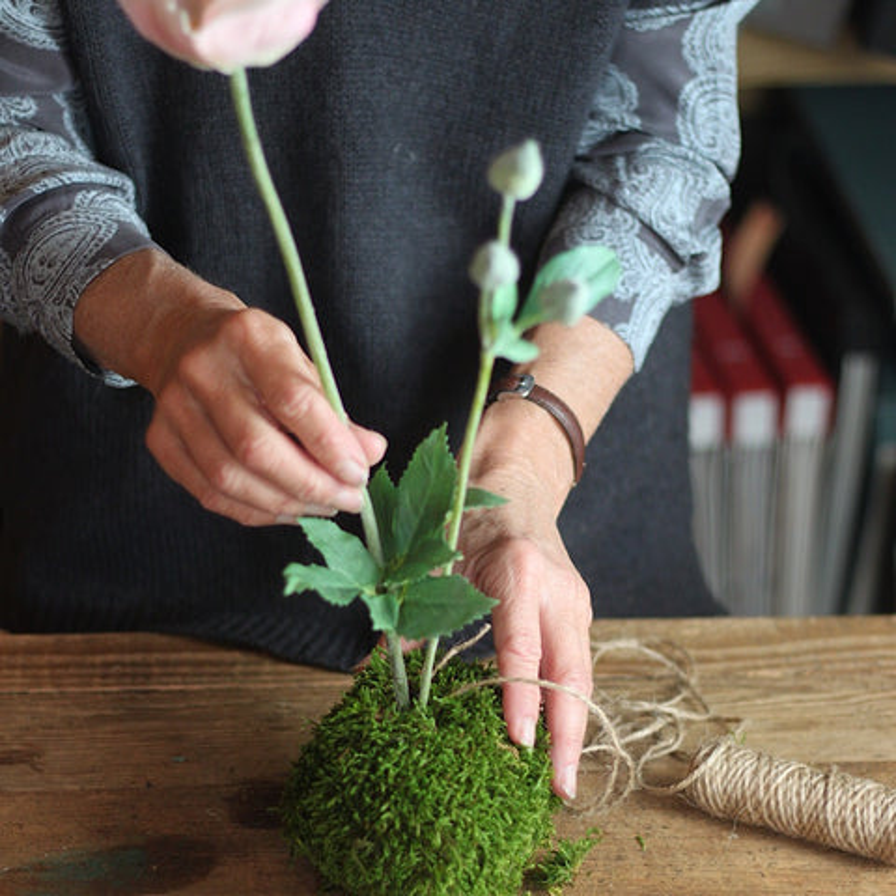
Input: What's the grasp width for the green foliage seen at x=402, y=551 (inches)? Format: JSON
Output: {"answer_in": 3.6}
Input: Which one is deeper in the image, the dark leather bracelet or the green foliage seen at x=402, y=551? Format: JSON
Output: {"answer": "dark leather bracelet"}
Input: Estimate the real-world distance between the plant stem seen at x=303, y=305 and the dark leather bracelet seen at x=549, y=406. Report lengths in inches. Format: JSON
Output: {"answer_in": 10.9}
